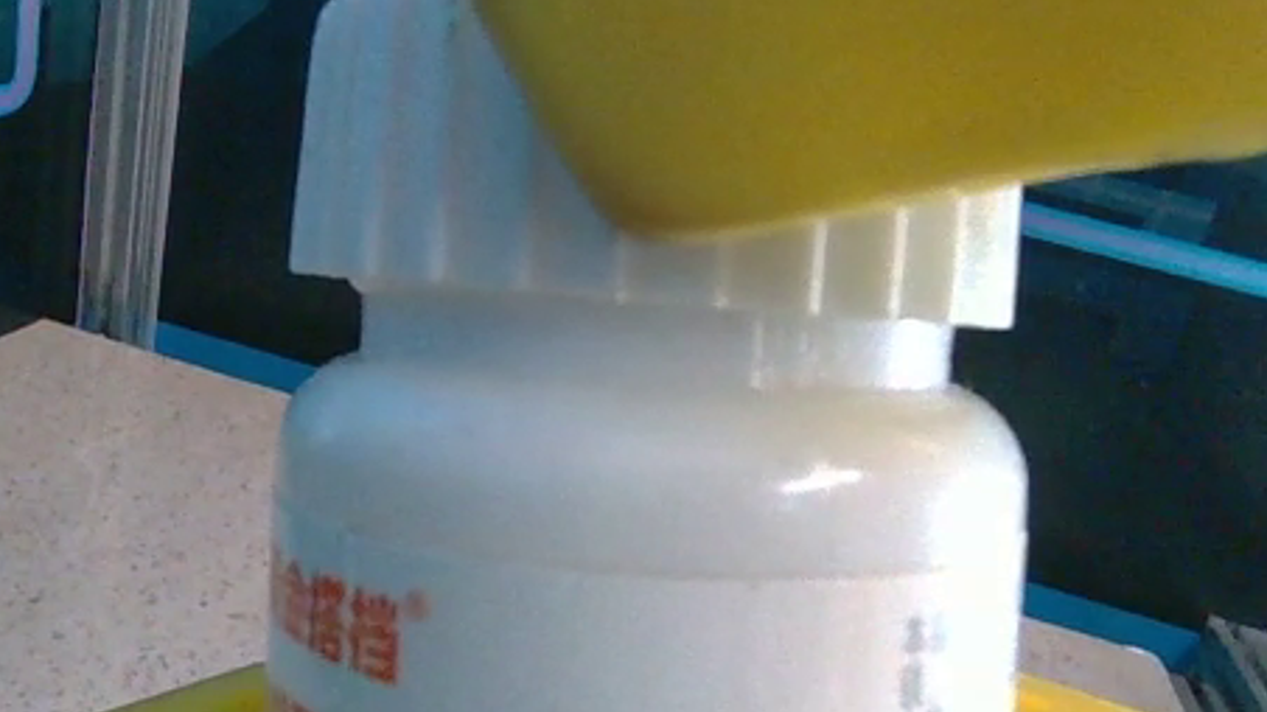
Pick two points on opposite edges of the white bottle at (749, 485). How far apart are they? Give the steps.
Physical span ≈ 3.8 cm
Edge pixels: (280, 465), (1025, 497)
Span in pixels = √((1025 − 280)² + (497 − 465)²) = 746 px
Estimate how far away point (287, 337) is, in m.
0.74
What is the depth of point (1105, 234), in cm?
60.5
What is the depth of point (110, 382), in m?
0.64
